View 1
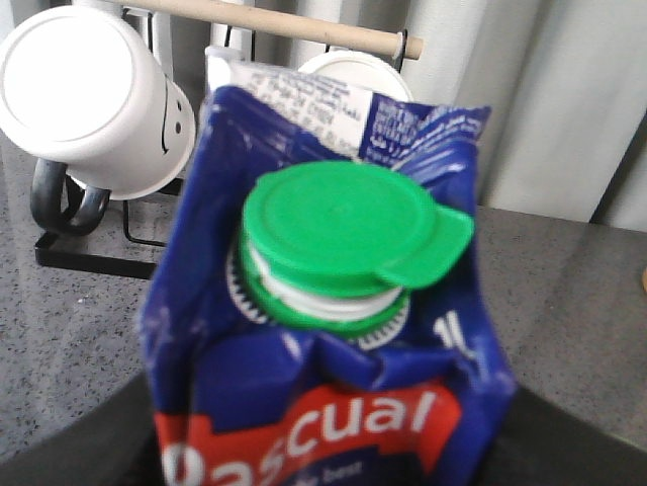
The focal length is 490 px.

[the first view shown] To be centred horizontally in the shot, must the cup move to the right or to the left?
right
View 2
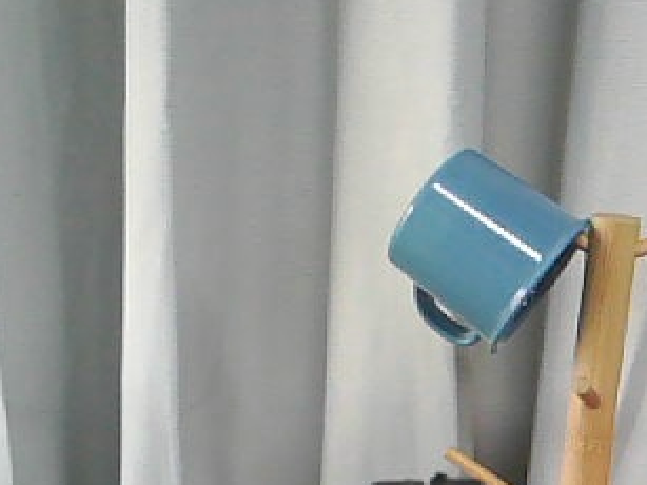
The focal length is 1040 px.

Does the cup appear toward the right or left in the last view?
right
